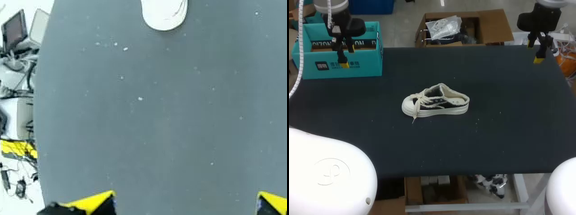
Operator: What's the distance between the surface at (28, 167) and the surface at (95, 23) in centimetres?
Robot: Close to 135.5 centimetres.
Operator: Is the surface at (266, 61) more than 10 centimetres from where the picture was taken? Reply YES or NO.
Robot: YES
Operator: Tell me how far into the scene the surface at (59, 113) sits, measured from the camera. Report lengths in centimetres.
Robot: About 37.8 centimetres from the camera.
Operator: distance camera the surface at (28, 167)
Report lengths in centimetres.
Robot: About 129.2 centimetres.
Operator: Depth reading at the surface at (224, 97) in centimetres?
Robot: Looks like 31.0 centimetres.
Operator: Between the surface at (111, 106) and the surface at (224, 97), how far is it in centimetres?
Robot: Somewhere around 19.4 centimetres.
